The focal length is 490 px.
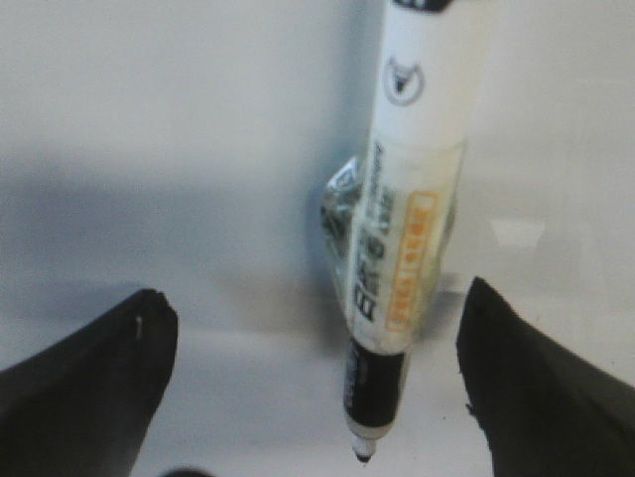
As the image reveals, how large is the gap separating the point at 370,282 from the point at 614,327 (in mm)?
84

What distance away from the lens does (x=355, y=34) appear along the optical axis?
0.095 metres

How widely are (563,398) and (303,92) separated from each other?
7.3cm

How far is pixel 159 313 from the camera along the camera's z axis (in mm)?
105

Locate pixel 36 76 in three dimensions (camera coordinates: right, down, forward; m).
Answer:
(-0.059, -0.029, 0.103)

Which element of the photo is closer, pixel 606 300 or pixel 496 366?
pixel 496 366

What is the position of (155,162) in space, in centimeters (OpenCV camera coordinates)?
(-3.8, -1.3, 11.4)

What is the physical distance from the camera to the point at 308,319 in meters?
0.144

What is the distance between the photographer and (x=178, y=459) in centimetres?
19.5

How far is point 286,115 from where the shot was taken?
0.347ft

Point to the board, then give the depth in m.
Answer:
(150, 99), 0.105 m

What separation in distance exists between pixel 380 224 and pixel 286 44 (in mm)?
40

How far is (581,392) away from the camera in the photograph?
7.3cm

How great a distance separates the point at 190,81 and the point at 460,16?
0.056m

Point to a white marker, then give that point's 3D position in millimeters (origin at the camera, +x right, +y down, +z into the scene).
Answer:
(417,150), at (17, -12, 85)

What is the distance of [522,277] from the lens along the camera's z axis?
13.1cm

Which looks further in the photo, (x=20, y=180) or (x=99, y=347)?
(x=20, y=180)

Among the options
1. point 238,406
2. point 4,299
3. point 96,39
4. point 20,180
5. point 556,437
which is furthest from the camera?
point 238,406

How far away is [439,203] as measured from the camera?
0.300ft
